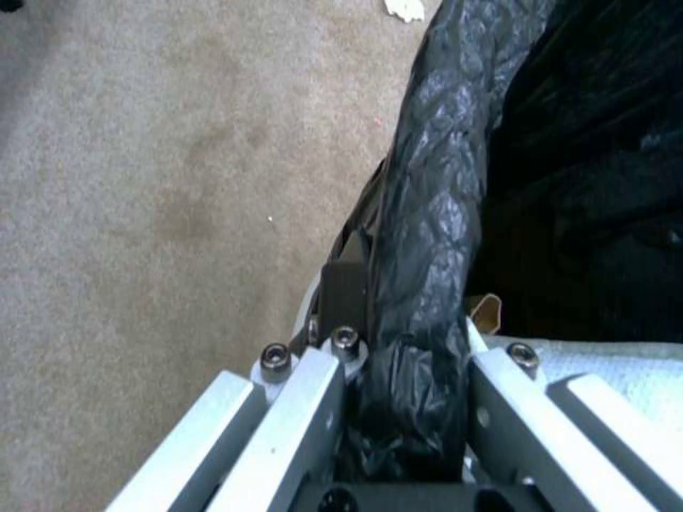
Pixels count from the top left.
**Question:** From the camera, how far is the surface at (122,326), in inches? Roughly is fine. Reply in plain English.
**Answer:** In camera coordinates, the surface at (122,326) has a depth of 15 in.

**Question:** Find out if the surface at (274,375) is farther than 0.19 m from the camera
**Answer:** No.

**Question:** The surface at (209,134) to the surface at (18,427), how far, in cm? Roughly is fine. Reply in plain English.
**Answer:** In the real scene, the surface at (209,134) and the surface at (18,427) are separated by 32 cm, point to point.

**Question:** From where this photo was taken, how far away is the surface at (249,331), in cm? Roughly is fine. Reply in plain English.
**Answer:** From the viewpoint of this photo, the surface at (249,331) is 44 cm away.

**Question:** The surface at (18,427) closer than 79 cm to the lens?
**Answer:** Yes.

